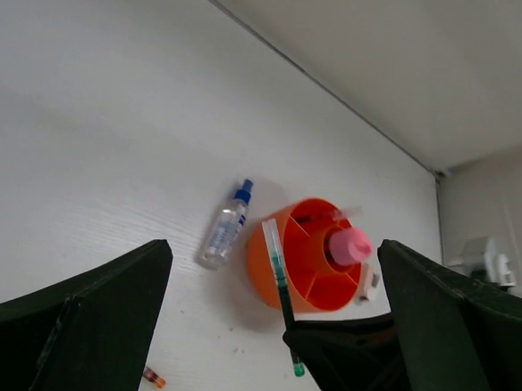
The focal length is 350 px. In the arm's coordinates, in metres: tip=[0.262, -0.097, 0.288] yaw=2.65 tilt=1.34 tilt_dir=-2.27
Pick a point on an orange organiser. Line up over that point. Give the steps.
Orange organiser: at (323, 286)
Where the gripper would land: (102, 303)
Gap right in the image ≈ 0.270 m
Gap up in the image ≈ 0.038 m
Image right, in the arm's axes = (cos(yaw), sin(yaw)) = (cos(2.65), sin(2.65)) = (-0.882, 0.472)
Image up, in the arm's axes = (-sin(yaw), cos(yaw)) = (-0.472, -0.882)
Move = gap right · image right + gap up · image up = 0.270 · (-0.882, 0.472) + 0.038 · (-0.472, -0.882) = (-0.256, 0.094) m
Target = tip + move = (0.262, -0.097) + (-0.256, 0.094) = (0.006, -0.003) m
Distance to move = √((-0.256)² + 0.094²) = 0.273 m
Lined up already (within 0.02 m)? 0.273 ≥ 0.02, so no
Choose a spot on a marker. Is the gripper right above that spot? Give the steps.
Marker: at (269, 226)
Where the gripper would land: (102, 303)
Gap right in the image ≈ 0.078 m
Gap up in the image ≈ 0.054 m
Image right, in the arm's axes = (cos(yaw), sin(yaw)) = (cos(2.65), sin(2.65)) = (-0.882, 0.472)
Image up, in the arm's axes = (-sin(yaw), cos(yaw)) = (-0.472, -0.882)
Move = gap right · image right + gap up · image up = 0.078 · (-0.882, 0.472) + 0.054 · (-0.472, -0.882) = (-0.094, -0.011) m
Target = tip + move = (0.262, -0.097) + (-0.094, -0.011) = (0.168, -0.108) m
Distance to move = √((-0.094)² + (-0.011)²) = 0.095 m
Lined up (within 0.02 m)? 0.095 ≥ 0.02, so no
